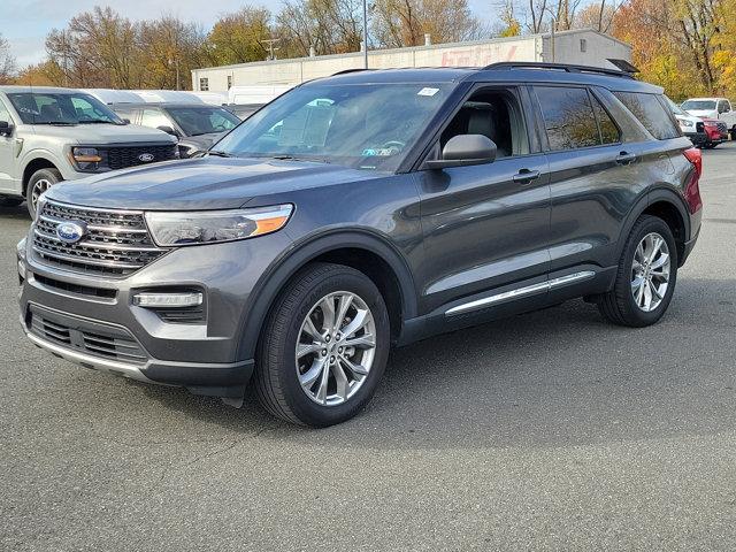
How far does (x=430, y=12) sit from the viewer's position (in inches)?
2842

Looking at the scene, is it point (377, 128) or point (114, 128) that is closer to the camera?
point (377, 128)

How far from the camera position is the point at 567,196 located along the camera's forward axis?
5.38 metres

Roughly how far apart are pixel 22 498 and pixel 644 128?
4.91m

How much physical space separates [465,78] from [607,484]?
252 centimetres

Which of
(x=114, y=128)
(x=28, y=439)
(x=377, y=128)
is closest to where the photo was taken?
(x=28, y=439)

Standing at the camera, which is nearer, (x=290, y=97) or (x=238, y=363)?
(x=238, y=363)

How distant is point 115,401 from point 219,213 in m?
1.35

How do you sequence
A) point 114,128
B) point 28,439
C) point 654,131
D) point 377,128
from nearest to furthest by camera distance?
1. point 28,439
2. point 377,128
3. point 654,131
4. point 114,128

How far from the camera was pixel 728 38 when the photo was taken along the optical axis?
5422 centimetres

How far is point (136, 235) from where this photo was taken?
3.80 metres

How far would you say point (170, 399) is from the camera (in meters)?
4.52

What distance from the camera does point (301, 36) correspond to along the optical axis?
76.2 m

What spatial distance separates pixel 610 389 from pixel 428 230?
4.61 feet

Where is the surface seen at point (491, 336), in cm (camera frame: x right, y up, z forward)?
(87, -42, 592)

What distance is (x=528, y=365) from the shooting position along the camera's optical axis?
5.26m

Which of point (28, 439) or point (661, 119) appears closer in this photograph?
point (28, 439)

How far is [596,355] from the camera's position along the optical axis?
17.9 feet

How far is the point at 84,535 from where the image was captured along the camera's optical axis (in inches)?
122

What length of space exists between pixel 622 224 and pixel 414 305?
2098 mm

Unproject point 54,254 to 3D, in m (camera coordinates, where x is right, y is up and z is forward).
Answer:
(-1.51, 0.10, 4.09)

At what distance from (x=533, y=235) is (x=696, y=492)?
2024mm

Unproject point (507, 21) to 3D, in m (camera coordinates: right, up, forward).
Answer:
(11.97, 21.82, 72.44)
